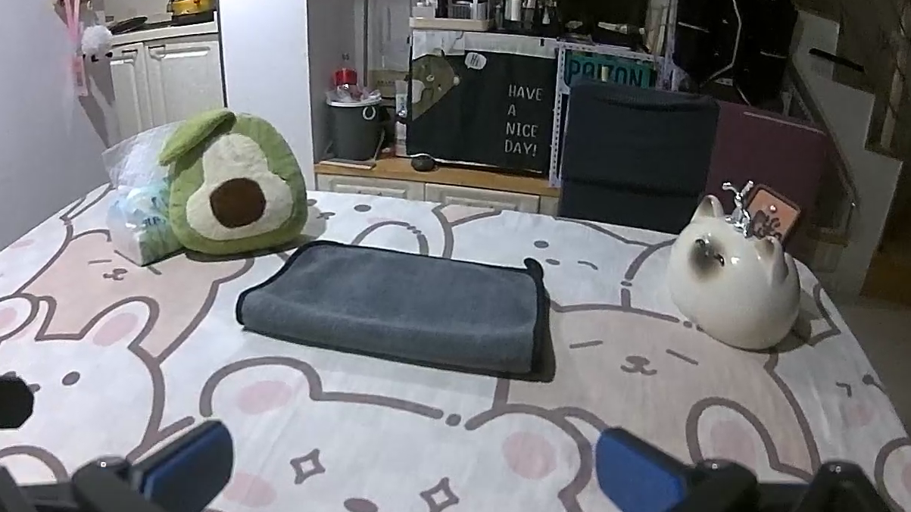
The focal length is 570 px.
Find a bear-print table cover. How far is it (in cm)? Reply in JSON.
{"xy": [372, 467], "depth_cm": 40.4}
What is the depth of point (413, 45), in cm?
214.0
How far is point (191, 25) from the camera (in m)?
2.195
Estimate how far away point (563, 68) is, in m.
1.976
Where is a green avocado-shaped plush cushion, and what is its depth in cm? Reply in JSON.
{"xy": [237, 197], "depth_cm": 64.6}
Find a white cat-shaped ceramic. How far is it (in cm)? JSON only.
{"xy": [734, 286], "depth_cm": 50.2}
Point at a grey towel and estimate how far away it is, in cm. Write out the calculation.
Location: (338, 296)
Edges: (245, 293), (546, 320)
Size in pixels = √((546 − 245)² + (320 − 293)²) = 302 px
Physical size ≈ 29.6 cm
Depth = focal length × physical size / size in pixels = 570 × 29.6 / 302 = 55.9 cm
